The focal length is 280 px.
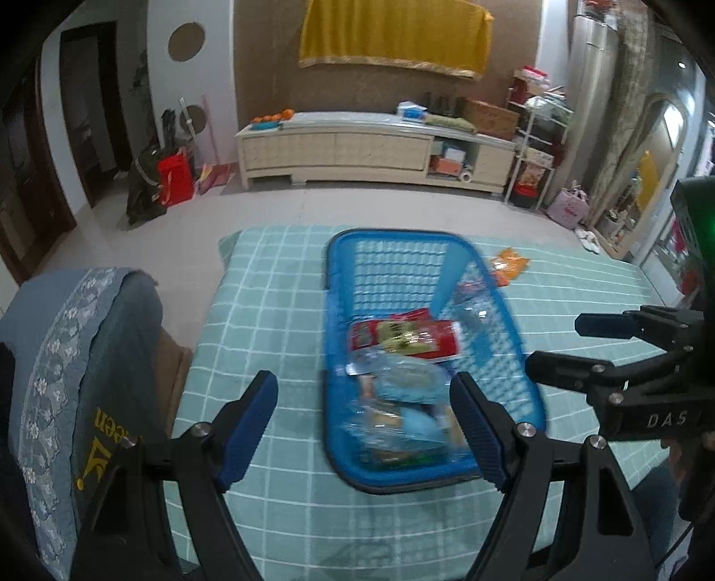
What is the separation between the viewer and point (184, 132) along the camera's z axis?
1333 mm

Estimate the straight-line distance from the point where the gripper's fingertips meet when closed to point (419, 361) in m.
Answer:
0.156

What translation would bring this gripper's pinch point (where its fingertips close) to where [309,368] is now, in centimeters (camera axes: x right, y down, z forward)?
(-6.5, 5.0, 19.6)

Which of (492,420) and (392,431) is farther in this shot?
(392,431)

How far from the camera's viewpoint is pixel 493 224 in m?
1.420

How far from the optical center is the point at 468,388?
0.096m

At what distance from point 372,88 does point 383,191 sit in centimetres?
73.1

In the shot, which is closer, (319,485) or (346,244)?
(319,485)

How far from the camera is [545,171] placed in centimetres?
141.8

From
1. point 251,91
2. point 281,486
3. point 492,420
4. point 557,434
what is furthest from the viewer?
point 251,91

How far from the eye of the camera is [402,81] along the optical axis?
1332 mm

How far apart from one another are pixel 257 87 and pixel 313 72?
0.380 m

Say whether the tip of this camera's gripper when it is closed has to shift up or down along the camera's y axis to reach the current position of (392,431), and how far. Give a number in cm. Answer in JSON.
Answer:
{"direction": "down", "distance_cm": 7.4}

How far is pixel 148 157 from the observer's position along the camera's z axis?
112.0 cm

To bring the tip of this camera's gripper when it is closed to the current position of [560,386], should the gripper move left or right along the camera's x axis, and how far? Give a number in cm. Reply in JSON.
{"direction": "right", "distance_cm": 10.1}

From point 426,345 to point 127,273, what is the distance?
24.07 inches

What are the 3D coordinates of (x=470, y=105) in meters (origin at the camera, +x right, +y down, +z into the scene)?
(0.677, -1.221, 1.304)

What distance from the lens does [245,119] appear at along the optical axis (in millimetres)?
1454

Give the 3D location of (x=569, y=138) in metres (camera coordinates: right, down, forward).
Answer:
(1.392, -1.083, 1.194)

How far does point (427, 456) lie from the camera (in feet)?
0.735

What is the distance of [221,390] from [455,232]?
4.262 feet

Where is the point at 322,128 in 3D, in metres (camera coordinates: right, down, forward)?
(-0.217, -0.930, 1.266)

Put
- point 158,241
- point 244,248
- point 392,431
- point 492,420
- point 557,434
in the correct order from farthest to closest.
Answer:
point 158,241, point 244,248, point 557,434, point 392,431, point 492,420

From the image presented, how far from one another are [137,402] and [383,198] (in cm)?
144.9

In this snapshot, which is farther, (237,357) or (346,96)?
(346,96)

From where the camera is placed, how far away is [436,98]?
1.407 m

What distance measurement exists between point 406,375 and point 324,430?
114 millimetres
